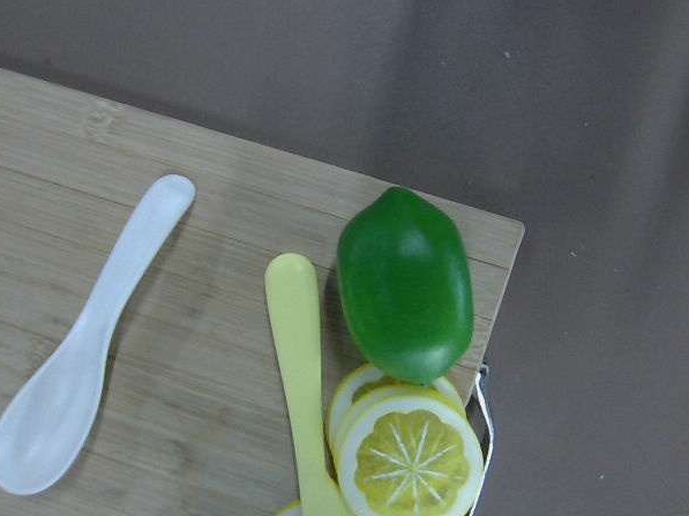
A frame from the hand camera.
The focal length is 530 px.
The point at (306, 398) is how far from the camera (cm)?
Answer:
21.7 cm.
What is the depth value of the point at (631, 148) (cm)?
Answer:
22.5 cm.
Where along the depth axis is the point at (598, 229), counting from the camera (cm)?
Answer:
22.7 cm.
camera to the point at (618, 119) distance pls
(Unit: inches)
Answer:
8.8 in.
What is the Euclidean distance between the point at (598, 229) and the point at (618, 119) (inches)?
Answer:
1.8 in.
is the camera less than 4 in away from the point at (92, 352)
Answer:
No.
